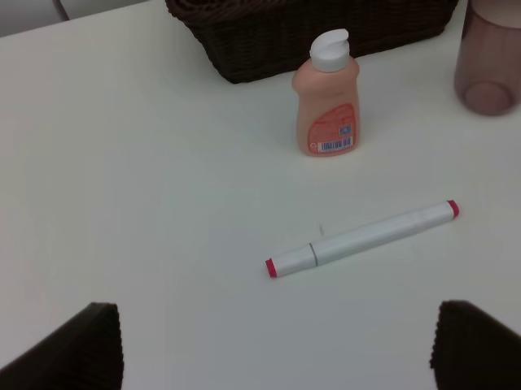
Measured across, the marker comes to seventeen millimetres.
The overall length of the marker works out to one hundred fifty-six millimetres.
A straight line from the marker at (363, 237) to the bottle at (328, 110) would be one hundred six millimetres long.
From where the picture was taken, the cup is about four hundred four millimetres away.
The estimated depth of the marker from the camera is three hundred eighty-three millimetres.
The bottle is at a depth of four hundred one millimetres.
